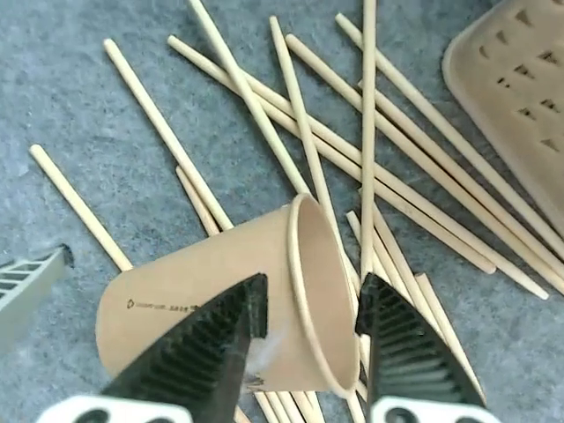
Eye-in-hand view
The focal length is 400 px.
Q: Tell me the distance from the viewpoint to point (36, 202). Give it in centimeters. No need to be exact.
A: approximately 20 cm
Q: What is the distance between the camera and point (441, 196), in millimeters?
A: approximately 197 mm
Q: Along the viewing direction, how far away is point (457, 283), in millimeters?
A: approximately 198 mm
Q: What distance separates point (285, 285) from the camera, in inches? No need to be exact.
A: approximately 5 in
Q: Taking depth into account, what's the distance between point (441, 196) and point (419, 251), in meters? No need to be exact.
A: approximately 0.03 m
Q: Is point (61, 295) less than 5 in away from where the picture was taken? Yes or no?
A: no
